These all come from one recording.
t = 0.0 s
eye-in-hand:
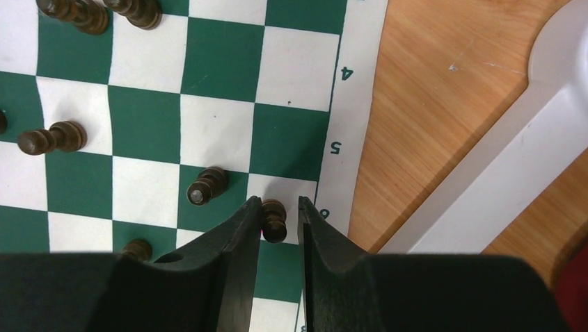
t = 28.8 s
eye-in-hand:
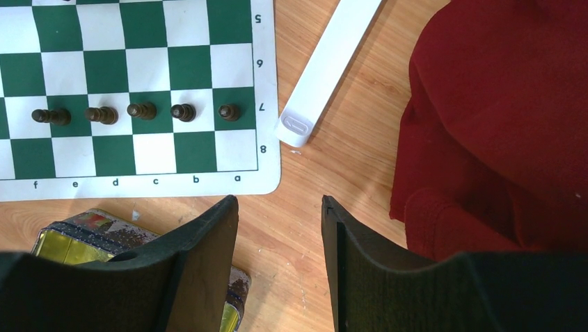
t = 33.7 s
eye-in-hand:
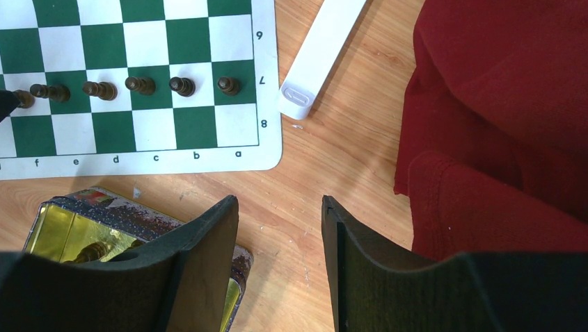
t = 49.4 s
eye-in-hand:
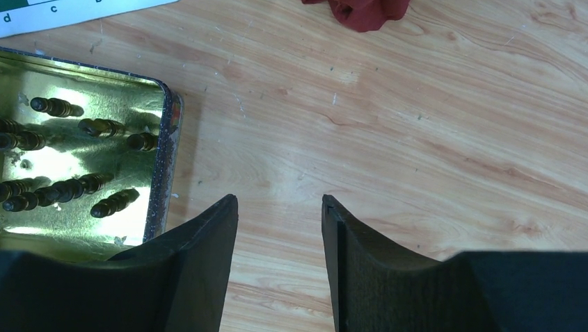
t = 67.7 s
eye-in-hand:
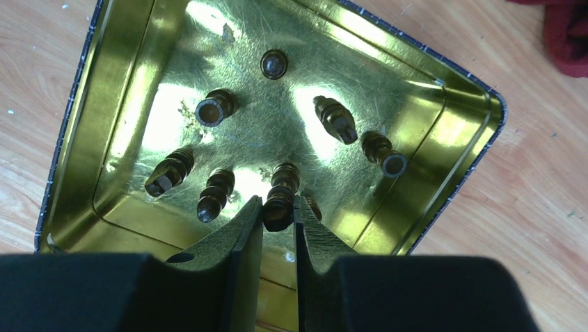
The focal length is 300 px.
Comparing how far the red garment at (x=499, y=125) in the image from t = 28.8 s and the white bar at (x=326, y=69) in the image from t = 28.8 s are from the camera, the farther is the white bar.
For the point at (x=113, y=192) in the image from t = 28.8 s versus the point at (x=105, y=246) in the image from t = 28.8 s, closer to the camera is the point at (x=105, y=246) in the image from t = 28.8 s.
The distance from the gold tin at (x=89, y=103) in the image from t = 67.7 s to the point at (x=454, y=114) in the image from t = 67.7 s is 18 cm.
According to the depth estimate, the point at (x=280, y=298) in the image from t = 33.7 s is 29 cm from the camera.
